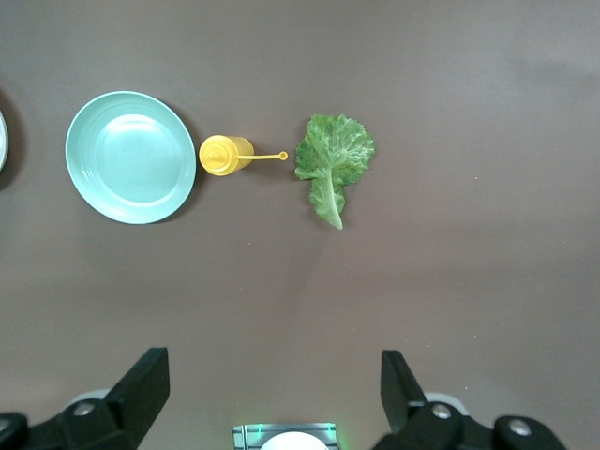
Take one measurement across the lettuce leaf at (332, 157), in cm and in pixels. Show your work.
Actual size ≈ 14.2 cm
Opposite edges: (312, 204), (350, 118)
Size in pixels = √((350 − 312)² + (204 − 118)²) = 94 px
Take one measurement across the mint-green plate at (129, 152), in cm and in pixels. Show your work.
Actual size ≈ 19.7 cm
Opposite edges: (130, 92), (130, 222)
Size in pixels = 222 − 92 = 130 px
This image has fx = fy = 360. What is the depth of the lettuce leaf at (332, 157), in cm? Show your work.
Distance = focal length × actual size ÷ size in pixels = 360 × 14.2 ÷ 94 = 54.4 cm
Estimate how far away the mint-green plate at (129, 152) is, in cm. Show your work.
Distance = focal length × actual size ÷ size in pixels = 360 × 19.7 ÷ 130 = 54.6 cm
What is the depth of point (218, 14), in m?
0.523
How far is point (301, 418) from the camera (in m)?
0.683
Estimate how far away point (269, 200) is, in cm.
58.6
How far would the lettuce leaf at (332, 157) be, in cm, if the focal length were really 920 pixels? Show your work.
Distance = focal length × actual size ÷ size in pixels = 920 × 14.2 ÷ 94 = 139.0 cm
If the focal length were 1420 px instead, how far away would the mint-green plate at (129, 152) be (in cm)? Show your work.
Distance = focal length × actual size ÷ size in pixels = 1420 × 19.7 ÷ 130 = 215.2 cm
